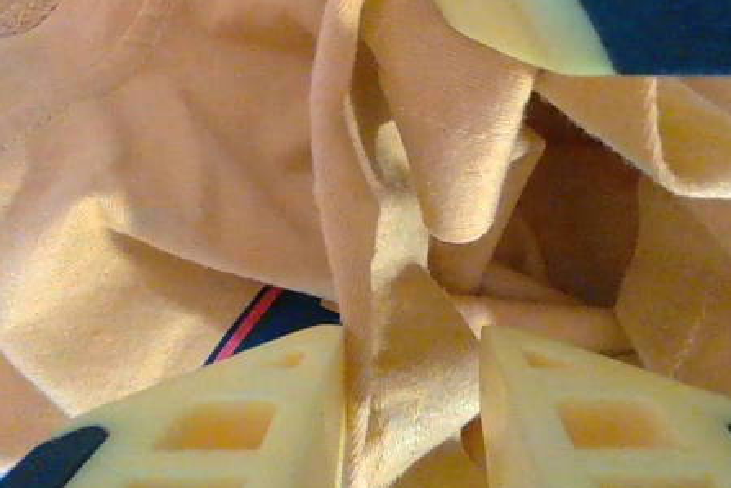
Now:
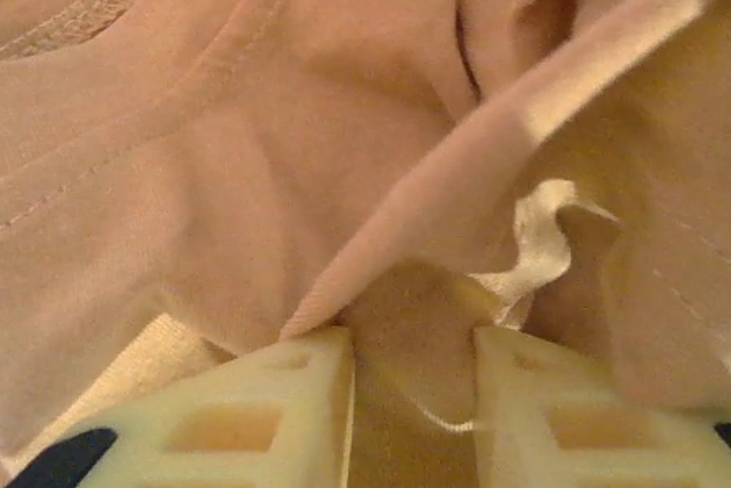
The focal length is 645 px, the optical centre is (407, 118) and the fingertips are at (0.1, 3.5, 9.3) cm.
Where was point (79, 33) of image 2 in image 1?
[21, 28]
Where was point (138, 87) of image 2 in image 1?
[74, 62]
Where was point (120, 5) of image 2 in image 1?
[52, 2]
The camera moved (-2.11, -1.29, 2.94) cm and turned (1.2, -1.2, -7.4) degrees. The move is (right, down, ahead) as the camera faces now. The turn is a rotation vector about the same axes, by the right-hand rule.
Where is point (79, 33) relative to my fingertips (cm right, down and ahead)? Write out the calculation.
Match in image 1: (21, 28)
Lens distortion: small
Without the rotation = (21, 28) rotated by (-1.2, 1.2, 7.4) degrees = (54, -5)
Disparity in y = -5 - 33 = -38 px
Pixels from centre = -5 - 118 = -123 px
Depth = (focal length * move down - pixels from centre * move ahead) / disparity = (645 * (-1.29) - (-123) * 2.94) / (-38) = (-832.05 - (-361.62)) / (-38) = -470.43 / (-38) = 12.4 cm
Right of the camera = (x - centre x) * depth / focal length = (79 - 407) * 12.4 / 645 = -6.3 cm
Down from the camera = (y - centre y) * depth / focal length = (33 - 118) * 12.4 / 645 = -1.6 cm
From the fingertips = (right, down, depth) - fingertips = (-6.3, -1.6, 12.4) - (0.1, 3.5, 9.3) = (-6.4, -5.1, 3.1) cm
Between the fingers? no
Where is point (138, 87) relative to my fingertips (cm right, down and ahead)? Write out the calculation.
Match in image 1: (74, 62)
Lens distortion: small
Without the rotation = (74, 62) rotated by (-1.2, 1.2, 7.4) degrees = (101, 35)
Disparity in y = 35 - 87 = -52 px
Pixels from centre = 35 - 118 = -83 px
Depth = (focal length * move down - pixels from centre * move ahead) / disparity = (645 * (-1.29) - (-83) * 2.94) / (-52) = (-832.05 - (-244.02)) / (-52) = -588.03 / (-52) = 11.3 cm
Right of the camera = (x - centre x) * depth / focal length = (138 - 407) * 11.3 / 645 = -4.7 cm
Down from the camera = (y - centre y) * depth / focal length = (87 - 118) * 11.3 / 645 = -0.5 cm
From the fingertips = (right, down, depth) - fingertips = (-4.7, -0.5, 11.3) - (0.1, 3.5, 9.3) = (-4.8, -4.0, 2.0) cm
Between the fingers? no
